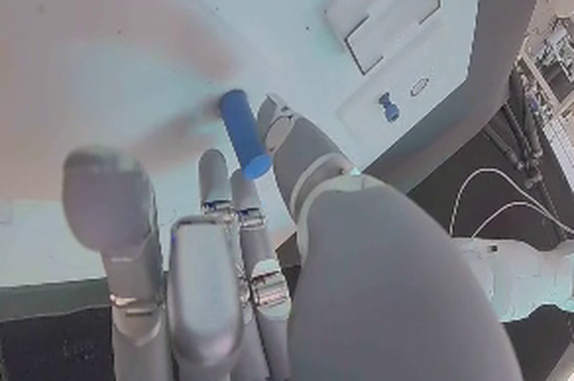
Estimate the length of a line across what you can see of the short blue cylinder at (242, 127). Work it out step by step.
True size ≈ 4.4 cm
Edge pixels: (230, 93), (259, 175)
Size in the image = √((259 − 230)² + (175 − 93)²) = 87 px
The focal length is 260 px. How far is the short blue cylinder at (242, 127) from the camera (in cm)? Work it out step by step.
Distance = focal length × true size ÷ size in the image = 260 × 4.4 ÷ 87 = 13.1 cm
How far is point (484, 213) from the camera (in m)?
0.65
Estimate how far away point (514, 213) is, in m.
0.62
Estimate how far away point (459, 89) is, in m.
0.33
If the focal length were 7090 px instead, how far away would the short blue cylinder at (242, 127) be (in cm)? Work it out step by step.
Distance = focal length × true size ÷ size in the image = 7090 × 4.4 ÷ 87 = 358.6 cm
